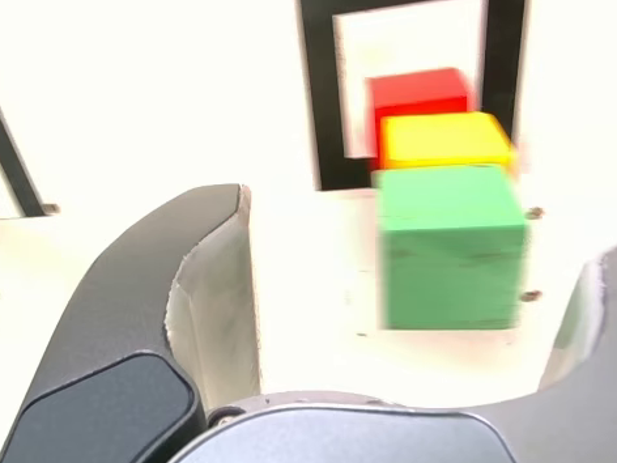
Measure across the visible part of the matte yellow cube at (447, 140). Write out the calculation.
Physical size ≈ 4.3 cm
Edges: (384, 139), (509, 142)
Size in the image = √((509 - 384)² + (142 - 139)²) = 125 px
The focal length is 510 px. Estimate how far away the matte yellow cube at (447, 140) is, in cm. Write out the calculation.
Distance from the camera = focal length × physical size / size in the image = 510 × 4.3 / 125 = 17.5 cm
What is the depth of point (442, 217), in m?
0.152
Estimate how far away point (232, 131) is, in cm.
27.0
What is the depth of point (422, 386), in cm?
34.8
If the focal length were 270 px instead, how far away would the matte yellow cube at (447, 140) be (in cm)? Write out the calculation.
Distance from the camera = focal length × physical size / size in the image = 270 × 4.3 / 125 = 9.3 cm
